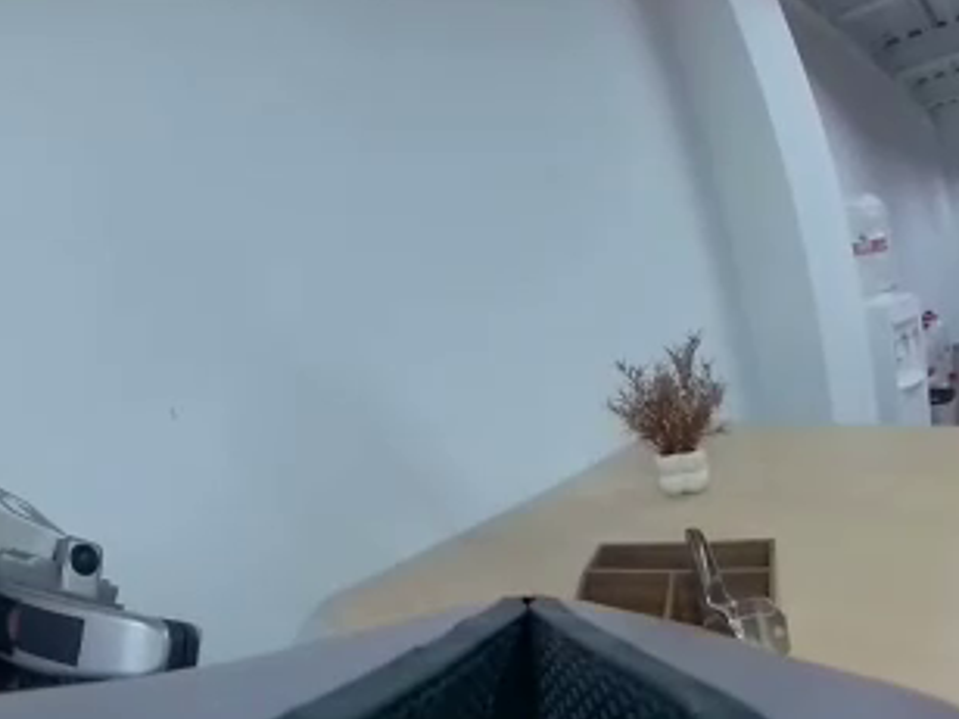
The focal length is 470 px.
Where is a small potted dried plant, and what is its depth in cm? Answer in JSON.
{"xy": [664, 399], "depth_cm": 76.0}
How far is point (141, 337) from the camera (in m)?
0.583
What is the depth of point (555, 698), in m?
0.095
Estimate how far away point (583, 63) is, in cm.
107.3
